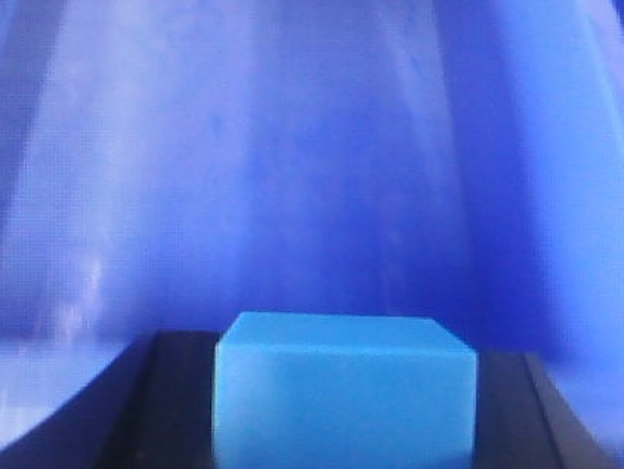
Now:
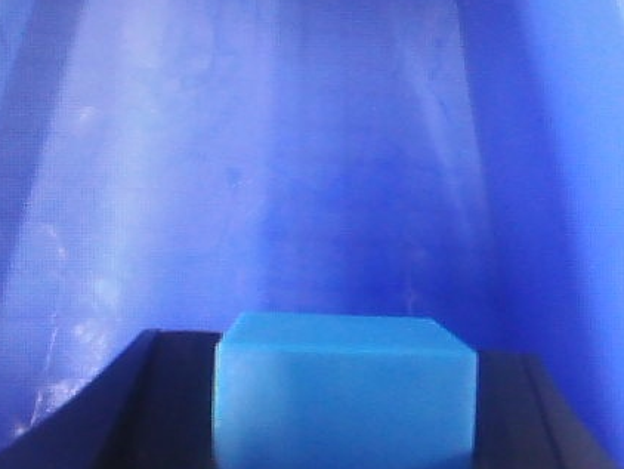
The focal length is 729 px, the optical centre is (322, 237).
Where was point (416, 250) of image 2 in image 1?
[386, 190]
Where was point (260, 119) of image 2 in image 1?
[243, 73]
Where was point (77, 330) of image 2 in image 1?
[73, 257]
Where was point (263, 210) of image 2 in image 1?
[245, 154]
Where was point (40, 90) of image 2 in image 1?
[36, 46]
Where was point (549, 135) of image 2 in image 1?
[504, 77]
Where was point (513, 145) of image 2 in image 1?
[475, 91]
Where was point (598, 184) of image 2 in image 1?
[542, 112]
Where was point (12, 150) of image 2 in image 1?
[11, 99]
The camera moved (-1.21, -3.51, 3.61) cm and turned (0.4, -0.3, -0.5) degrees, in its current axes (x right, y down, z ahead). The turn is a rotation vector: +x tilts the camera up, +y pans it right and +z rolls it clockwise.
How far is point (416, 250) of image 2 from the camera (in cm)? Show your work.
Same point in image 1: (386, 190)
Lens distortion: small
Corrected for the turn = (386, 190) rotated by (-0.4, 0.3, 0.5) degrees = (390, 196)
Disparity in y = 196 − 250 = -54 px
Pixels from centre = 196 − 237 = -41 px
Depth = (focal length × move down − pixels from centre × move ahead) ÷ disparity = (729 × (-3.51) − (-41) × 3.61) ÷ (-54) = (-2558.79 − (-148.01)) ÷ (-54) = -2410.78 ÷ (-54) = 44.6 cm
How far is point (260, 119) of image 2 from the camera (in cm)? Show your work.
Same point in image 1: (243, 73)
Lens distortion: small
Corrected for the turn = (243, 73) rotated by (-0.4, 0.3, 0.5) degrees = (248, 78)
Disparity in y = 78 − 119 = -41 px
Pixels from centre = 78 − 237 = -159 px
Depth = (focal length × move down − pixels from centre × move ahead) ÷ disparity = (729 × (-3.51) − (-159) × 3.61) ÷ (-41) = (-2558.79 − (-573.99)) ÷ (-41) = -1984.8 ÷ (-41) = 48.4 cm
